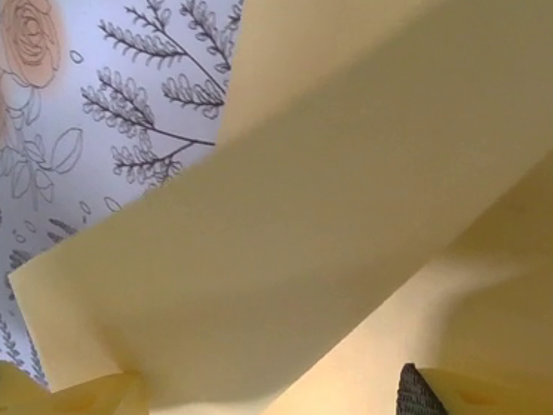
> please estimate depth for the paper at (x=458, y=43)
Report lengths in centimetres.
Approximately 8 centimetres.
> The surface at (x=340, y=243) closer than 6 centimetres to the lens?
no
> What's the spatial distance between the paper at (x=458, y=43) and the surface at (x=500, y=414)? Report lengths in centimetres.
My estimate is 5 centimetres.
